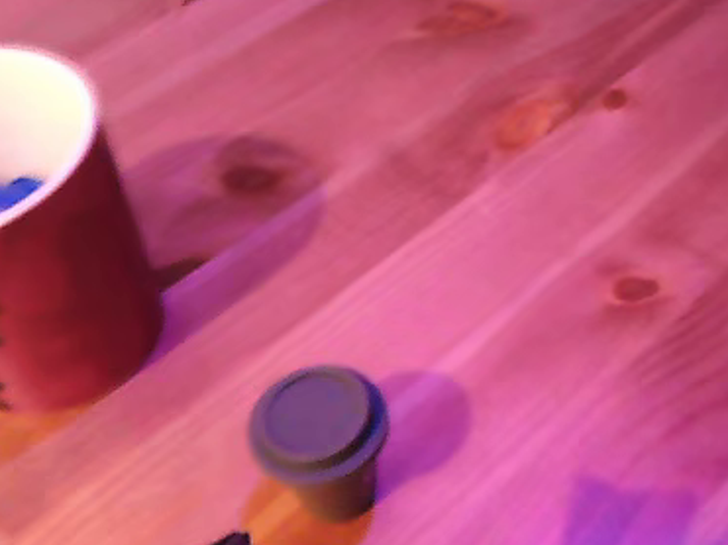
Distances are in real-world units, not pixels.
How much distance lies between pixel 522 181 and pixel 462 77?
6.9cm

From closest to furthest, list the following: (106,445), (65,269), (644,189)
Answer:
(65,269) → (106,445) → (644,189)

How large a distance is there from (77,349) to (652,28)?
0.273 m

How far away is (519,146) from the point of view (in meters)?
0.349

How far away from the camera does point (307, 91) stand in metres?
0.386

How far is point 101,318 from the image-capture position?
27.1cm

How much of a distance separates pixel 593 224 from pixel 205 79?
0.182 meters

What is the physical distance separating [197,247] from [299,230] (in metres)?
0.037

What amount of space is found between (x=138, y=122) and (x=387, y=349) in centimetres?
16.2

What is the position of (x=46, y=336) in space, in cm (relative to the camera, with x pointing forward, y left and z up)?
(26.0, 8.9, -1.9)

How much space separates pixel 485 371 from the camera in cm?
27.8

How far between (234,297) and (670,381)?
0.149 m

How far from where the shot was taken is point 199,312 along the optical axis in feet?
1.015

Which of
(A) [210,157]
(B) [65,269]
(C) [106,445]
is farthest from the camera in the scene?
(A) [210,157]

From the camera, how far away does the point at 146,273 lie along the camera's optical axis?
0.960 feet

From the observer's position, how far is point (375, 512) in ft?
0.820

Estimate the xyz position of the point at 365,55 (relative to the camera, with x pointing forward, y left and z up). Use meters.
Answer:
(0.398, -0.002, 0.093)

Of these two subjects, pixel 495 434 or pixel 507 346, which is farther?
pixel 507 346

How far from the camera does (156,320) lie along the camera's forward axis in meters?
0.300

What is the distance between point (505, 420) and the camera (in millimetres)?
265

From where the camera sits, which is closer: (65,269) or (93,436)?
(65,269)

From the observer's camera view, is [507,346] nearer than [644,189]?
Yes

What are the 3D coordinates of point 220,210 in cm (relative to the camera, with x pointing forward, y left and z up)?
(34.3, 5.3, 2.3)
